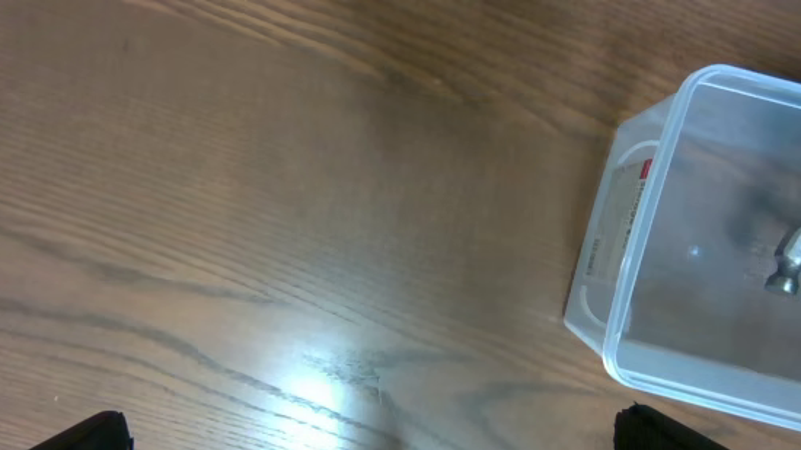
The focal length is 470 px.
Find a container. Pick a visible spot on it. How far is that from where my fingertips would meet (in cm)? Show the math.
Where the fingertips would meet: at (383, 430), depth ≈ 9.5 cm
Container: at (728, 165), depth ≈ 35.3 cm
Ahead = object depth − fingertip depth = 35.3 − 9.5 = 25.8 cm
Right of the fingertips ≈ 25.8 cm
Down from the fingertips ≈ -10.8 cm
Straight-line distance = √(ahead² + right² + down²) = √(25.8² + 25.8² + (-10.8)²) = 38.1 cm
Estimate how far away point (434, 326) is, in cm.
36.3
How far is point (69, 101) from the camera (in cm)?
34.3
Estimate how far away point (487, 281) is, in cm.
36.0
